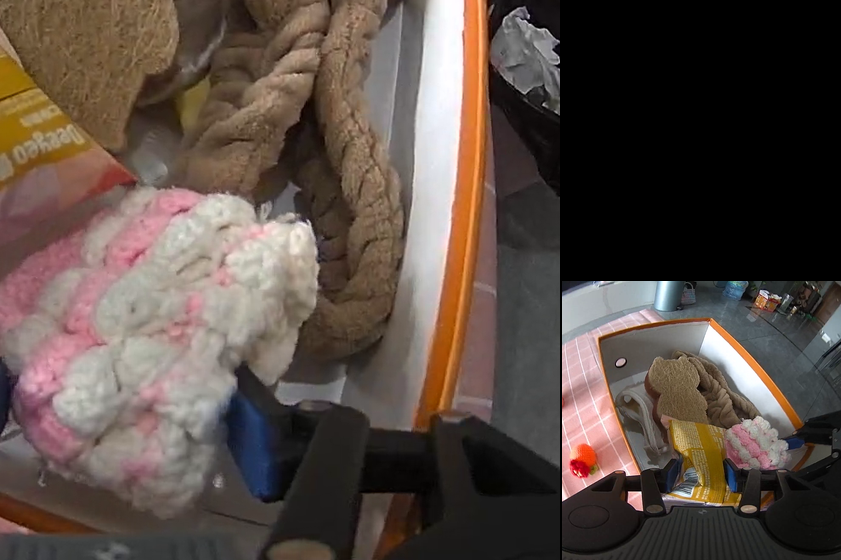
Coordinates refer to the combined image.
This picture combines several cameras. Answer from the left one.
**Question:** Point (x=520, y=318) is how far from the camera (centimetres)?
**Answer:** Roughly 70.9 cm from the viewpoint.

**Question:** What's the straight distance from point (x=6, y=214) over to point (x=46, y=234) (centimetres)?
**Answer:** Roughly 1.6 cm in a straight line.

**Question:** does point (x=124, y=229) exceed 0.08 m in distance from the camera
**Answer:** Yes

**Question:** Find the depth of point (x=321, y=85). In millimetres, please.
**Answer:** About 210 mm.

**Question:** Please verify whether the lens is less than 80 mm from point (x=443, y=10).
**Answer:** No

